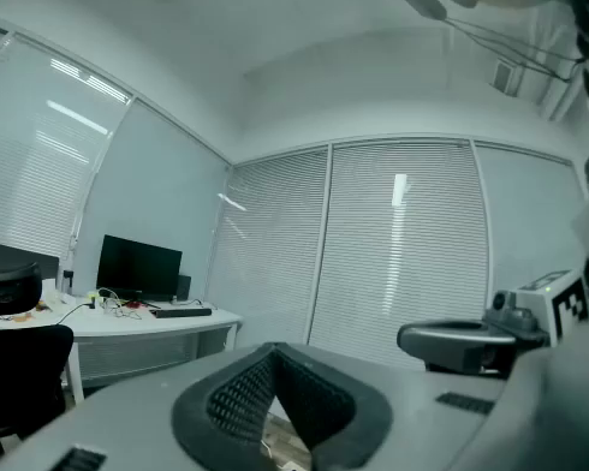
Distance, the dark monitor at (140,269) to the white desk at (146,321) (m)? Roughly is fine.

0.4 m

Estimate the camera's range to the dark monitor at (140,269).
[1] 2.2 m [2] 1.5 m [3] 1.0 m [4] 0.7 m

[3] 1.0 m

From where this photo was taken, how far away is the white desk at (146,321)?
[1] 0.8 m [2] 1.6 m [3] 0.4 m [4] 3.3 m

[1] 0.8 m

Which is nearer to us in this shot, the point at (261,183) or the point at (228,316)?
[1] the point at (228,316) [2] the point at (261,183)

[1] the point at (228,316)

Give the depth of the point at (143,106) relative to the camera.
[1] 1.1 m [2] 1.5 m

[1] 1.1 m

I want to know how far the point at (228,316) is from the point at (414,222).
[1] 2.3 m [2] 1.6 m

[2] 1.6 m

